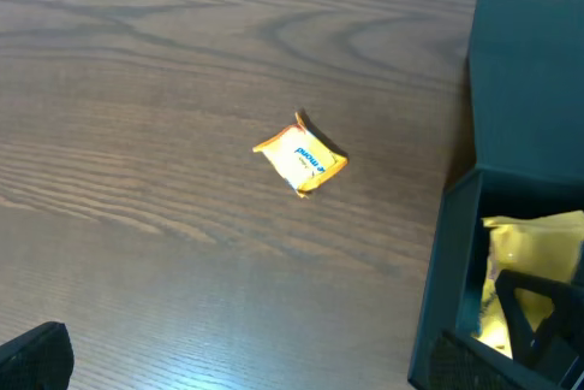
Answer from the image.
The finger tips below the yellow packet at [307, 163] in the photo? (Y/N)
Y
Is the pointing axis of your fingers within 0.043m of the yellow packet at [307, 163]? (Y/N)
N
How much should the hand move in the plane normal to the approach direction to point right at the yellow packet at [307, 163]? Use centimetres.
right 5.9; down 5.7
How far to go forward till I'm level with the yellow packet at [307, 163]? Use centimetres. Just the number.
29.1
